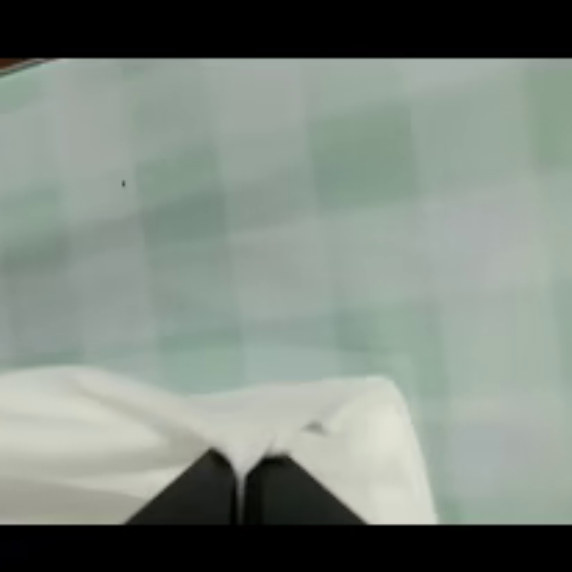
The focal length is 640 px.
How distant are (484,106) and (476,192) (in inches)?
1.23

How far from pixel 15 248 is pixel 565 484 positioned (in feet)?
0.841

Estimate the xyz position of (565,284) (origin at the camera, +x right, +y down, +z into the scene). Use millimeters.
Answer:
(99, 0, 237)

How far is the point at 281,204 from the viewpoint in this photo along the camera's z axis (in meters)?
0.267

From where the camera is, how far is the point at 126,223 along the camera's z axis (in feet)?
0.935

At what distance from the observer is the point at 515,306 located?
0.791 ft

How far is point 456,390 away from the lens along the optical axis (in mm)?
246

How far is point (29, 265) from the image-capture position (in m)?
0.298

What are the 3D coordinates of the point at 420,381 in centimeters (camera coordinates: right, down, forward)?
(5.2, 3.7, 25.0)

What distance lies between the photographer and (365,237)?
0.841ft

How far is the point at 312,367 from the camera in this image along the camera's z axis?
26.1cm

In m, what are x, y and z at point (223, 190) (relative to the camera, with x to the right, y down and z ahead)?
(-0.027, -0.041, 0.273)

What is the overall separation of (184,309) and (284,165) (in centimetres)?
7.5

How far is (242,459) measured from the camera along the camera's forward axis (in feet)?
0.566

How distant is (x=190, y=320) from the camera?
0.906 feet

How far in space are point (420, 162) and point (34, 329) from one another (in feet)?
0.622

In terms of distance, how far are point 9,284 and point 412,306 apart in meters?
0.189

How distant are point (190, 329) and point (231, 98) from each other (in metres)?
0.099
